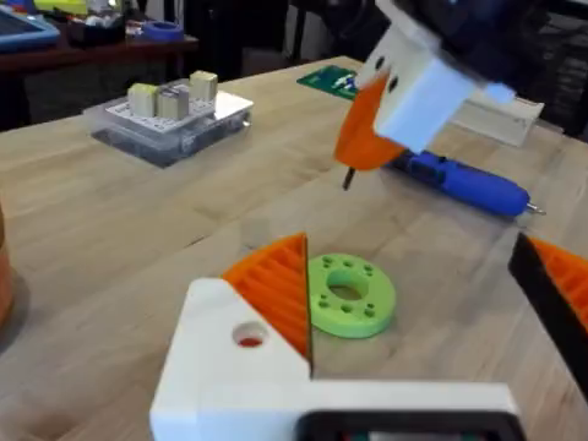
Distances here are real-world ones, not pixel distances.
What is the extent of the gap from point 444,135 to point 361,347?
50.4 cm

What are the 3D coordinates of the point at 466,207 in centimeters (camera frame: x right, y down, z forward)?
(22.1, -1.7, 56.6)

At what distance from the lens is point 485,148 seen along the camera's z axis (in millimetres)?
726

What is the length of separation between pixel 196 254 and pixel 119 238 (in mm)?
74

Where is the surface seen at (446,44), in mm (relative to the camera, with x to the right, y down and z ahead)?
(77, -89, 223)

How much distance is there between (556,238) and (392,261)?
9.19 inches

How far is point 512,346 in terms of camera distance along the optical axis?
38.0cm

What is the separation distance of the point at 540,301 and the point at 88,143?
54.9 cm

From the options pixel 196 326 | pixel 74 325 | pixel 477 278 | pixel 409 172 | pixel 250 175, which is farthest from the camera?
pixel 409 172

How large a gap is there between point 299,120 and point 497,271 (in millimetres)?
386

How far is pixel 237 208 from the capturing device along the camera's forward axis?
49.1 centimetres

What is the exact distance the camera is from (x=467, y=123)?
0.791m

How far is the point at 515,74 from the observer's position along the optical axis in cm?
22.7

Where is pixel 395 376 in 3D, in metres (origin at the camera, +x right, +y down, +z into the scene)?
(0.078, 0.120, 0.338)

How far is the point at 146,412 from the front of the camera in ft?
0.955

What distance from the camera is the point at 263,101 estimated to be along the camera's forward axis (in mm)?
758

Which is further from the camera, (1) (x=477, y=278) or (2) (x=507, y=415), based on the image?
(1) (x=477, y=278)

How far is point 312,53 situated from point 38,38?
1.831 m

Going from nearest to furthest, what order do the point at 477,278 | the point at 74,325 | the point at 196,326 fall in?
the point at 196,326 → the point at 74,325 → the point at 477,278

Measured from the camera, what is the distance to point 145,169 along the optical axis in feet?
1.742

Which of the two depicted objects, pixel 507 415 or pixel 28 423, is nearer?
pixel 507 415

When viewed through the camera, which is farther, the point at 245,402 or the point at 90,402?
the point at 90,402

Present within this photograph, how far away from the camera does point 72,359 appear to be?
0.315m
